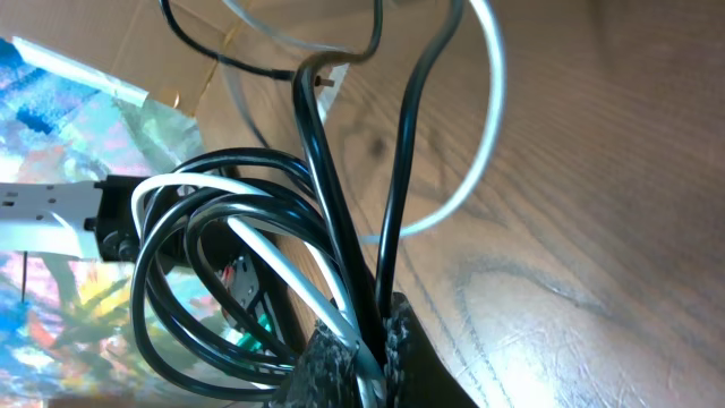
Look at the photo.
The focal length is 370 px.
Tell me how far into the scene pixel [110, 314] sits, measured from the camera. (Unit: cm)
107.2
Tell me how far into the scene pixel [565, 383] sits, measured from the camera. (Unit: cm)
18.4
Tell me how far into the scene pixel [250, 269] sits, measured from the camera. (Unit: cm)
40.0
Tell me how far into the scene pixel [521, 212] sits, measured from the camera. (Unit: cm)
22.6
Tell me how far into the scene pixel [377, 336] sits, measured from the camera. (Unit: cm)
8.3
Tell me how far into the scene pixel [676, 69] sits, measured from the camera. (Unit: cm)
18.7
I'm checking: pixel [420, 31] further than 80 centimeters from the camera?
no
